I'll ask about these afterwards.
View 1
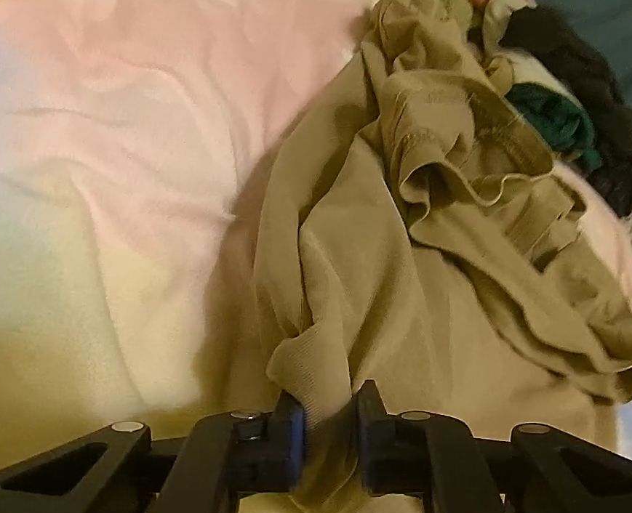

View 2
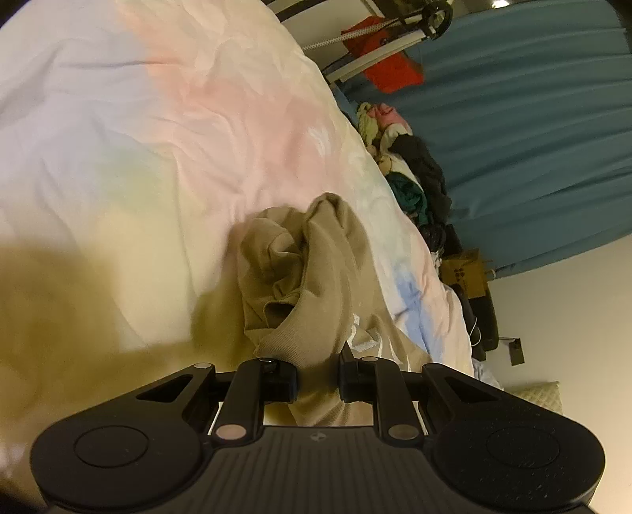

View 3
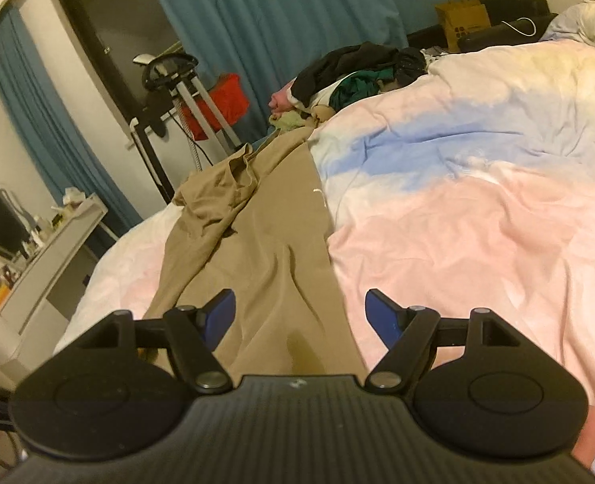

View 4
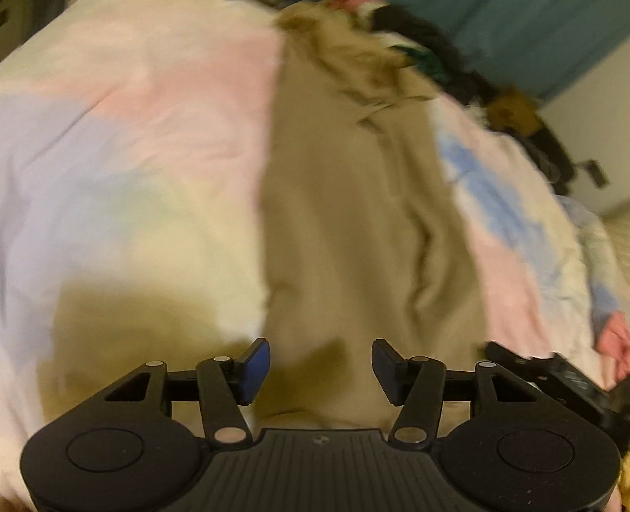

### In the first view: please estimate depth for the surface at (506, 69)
1.102 meters

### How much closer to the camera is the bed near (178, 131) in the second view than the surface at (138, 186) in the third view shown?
1.594 meters

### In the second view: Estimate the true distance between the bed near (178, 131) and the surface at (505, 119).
1.695 meters

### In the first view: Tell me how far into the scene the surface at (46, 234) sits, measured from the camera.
0.159 meters

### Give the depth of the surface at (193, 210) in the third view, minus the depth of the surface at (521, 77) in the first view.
-0.601 meters

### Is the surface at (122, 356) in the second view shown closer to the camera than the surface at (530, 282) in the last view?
yes

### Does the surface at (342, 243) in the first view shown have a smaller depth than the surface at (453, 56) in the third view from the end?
yes

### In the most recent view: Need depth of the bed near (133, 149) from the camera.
0.196 meters

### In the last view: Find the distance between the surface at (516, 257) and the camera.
0.431 meters

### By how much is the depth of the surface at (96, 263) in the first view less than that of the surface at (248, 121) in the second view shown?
0.098 meters

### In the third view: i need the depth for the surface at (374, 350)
0.216 meters

